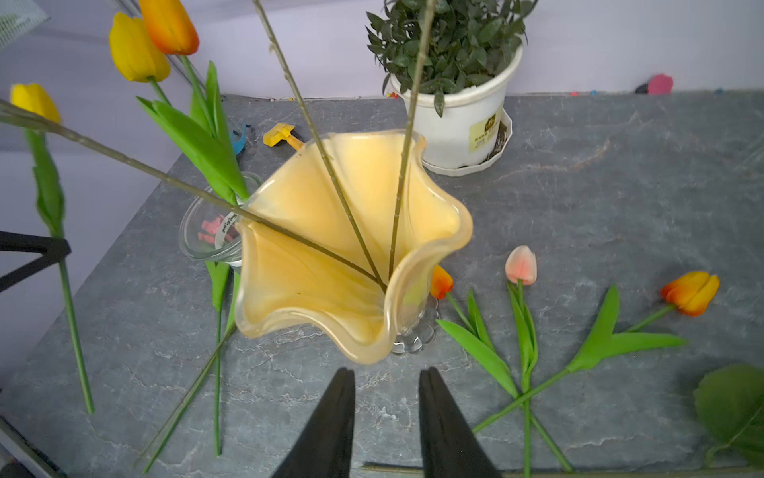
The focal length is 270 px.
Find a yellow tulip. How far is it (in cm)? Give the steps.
Position in the image: (141, 63)
Edge pixels: (114, 62), (150, 39)
Size in the image = √((150 − 114)² + (62 − 39)²) = 43 px
Physical size ≈ 3.3 cm
Distance = focal length × physical size ÷ size in the image = 270 × 3.3 ÷ 43 = 20.7 cm
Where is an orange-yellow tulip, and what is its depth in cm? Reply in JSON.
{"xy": [441, 286], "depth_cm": 32.9}
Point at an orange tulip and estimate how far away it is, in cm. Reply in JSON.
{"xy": [690, 291], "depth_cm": 26.5}
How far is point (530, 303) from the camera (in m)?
0.32
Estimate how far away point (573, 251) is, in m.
0.34
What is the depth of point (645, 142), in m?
0.39
